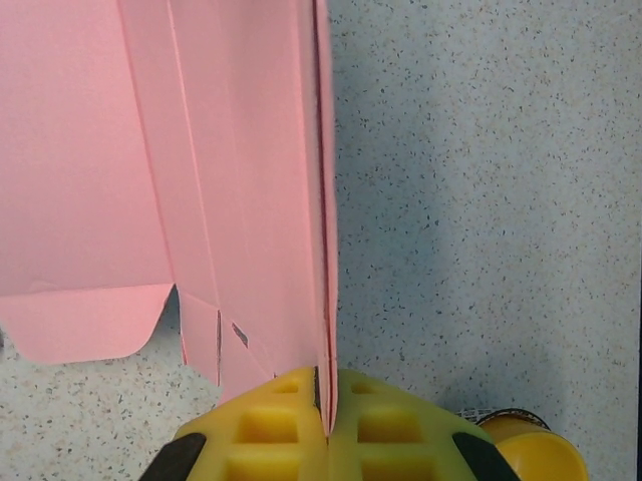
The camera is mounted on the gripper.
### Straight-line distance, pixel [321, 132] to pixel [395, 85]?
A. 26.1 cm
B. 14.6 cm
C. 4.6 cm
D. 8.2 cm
A

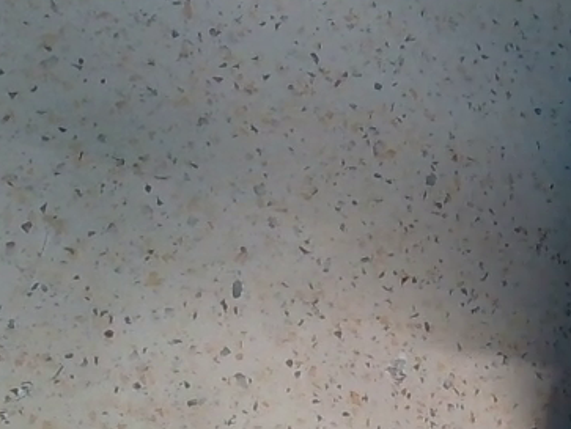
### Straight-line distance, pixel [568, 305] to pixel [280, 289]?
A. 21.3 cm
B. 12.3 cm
B

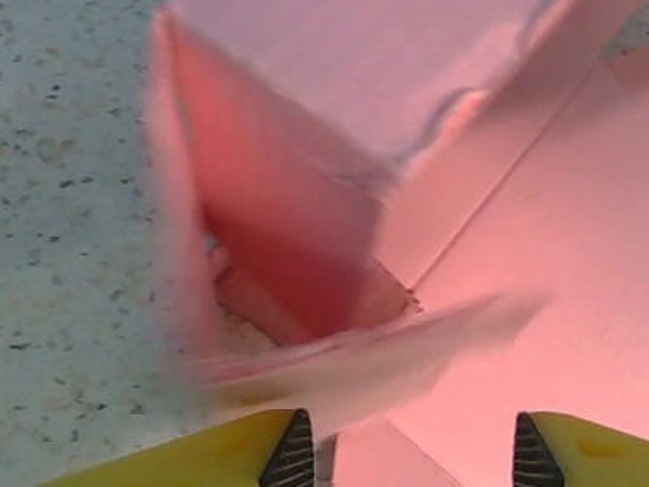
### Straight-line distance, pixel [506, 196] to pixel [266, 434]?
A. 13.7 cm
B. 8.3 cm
A

